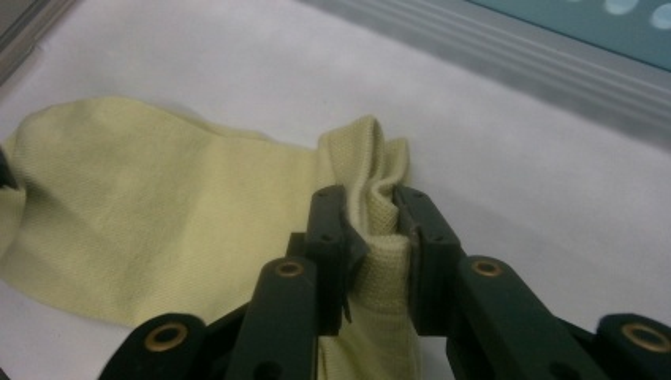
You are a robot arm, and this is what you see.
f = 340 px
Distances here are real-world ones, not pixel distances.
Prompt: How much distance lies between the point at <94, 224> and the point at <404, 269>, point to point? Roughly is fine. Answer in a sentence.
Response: The Euclidean distance from the point at <94, 224> to the point at <404, 269> measures 14 centimetres.

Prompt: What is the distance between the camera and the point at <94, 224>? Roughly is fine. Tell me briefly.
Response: The depth of the point at <94, 224> is 15 centimetres.

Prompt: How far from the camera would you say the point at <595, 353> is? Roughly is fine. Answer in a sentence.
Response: The point at <595, 353> appears at a camera distance of 6 centimetres.

